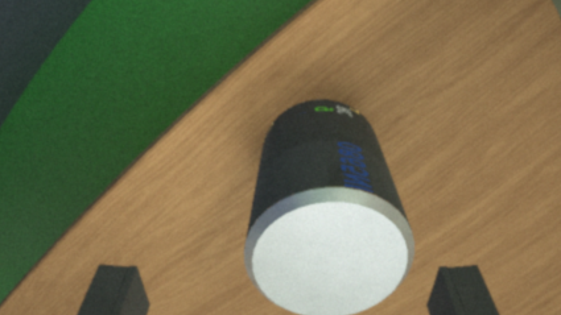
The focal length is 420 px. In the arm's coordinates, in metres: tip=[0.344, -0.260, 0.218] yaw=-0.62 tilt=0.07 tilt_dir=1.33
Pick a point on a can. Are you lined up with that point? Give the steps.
Can: pixel (326, 214)
Spot straight below the gripper: (295, 89)
Gap right in the picture ≈ 0.013 m
Gap up in the picture ≈ -0.014 m
Picture right, in the arm's axes = (cos(yaw), sin(yaw)) = (cos(-0.62), sin(-0.62)) = (0.814, -0.581)
Picture up, in the arm's axes = (-sin(yaw), cos(yaw)) = (0.581, 0.814)
Move = gap right · picture right + gap up · picture up = 0.013 · (0.814, -0.581) + (-0.014) · (0.581, 0.814) = (0.002, -0.019) m
Target = tip + move = (0.344, -0.260) + (0.002, -0.019) = (0.346, -0.279) m
Length of the move = √(0.002² + (-0.019)²) = 0.019 m
Lined up (within 0.02 m)? 0.019 < 0.02, so yes
